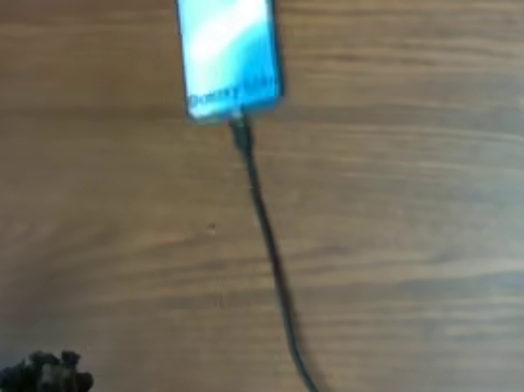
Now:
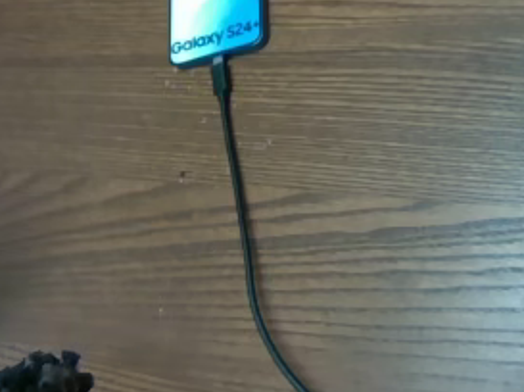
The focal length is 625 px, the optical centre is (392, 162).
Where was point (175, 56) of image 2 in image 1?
[194, 110]
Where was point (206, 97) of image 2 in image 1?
[229, 150]
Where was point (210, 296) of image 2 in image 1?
[250, 342]
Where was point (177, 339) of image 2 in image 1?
[224, 381]
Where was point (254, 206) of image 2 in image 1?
[285, 258]
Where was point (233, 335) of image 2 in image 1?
[276, 377]
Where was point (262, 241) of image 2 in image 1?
[295, 291]
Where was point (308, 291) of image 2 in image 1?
[344, 337]
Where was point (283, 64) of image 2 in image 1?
[302, 118]
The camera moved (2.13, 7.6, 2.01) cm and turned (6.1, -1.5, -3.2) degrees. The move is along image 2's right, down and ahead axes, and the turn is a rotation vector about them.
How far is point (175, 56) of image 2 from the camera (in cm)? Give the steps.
Same point in image 1: (194, 110)
Lens distortion: small
Corrected for the turn = (194, 110) rotated by (-6.1, 1.5, 3.2) degrees = (214, 166)
Shift in y = 166 - 56 = 110 px
Pixels from centre = 166 - 162 = 4 px
Depth = (focal length · move down - pixels from centre · move ahead) / shift = (625 · 7.6 - 4 · 2.01) / 110 = (4750 - 8.04) / 110 = 4741.96 / 110 = 43.1 cm
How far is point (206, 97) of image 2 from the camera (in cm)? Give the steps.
Same point in image 1: (229, 150)
Lens distortion: small
Corrected for the turn = (229, 150) rotated by (-6.1, 1.5, 3.2) degrees = (245, 208)
Shift in y = 208 - 97 = 111 px
Pixels from centre = 208 - 162 = 46 px
Depth = (focal length · move down - pixels from centre · move ahead) / shift = (625 · 7.6 - 46 · 2.01) / 111 = (4750 - 92.46) / 111 = 4657.54 / 111 = 42.0 cm
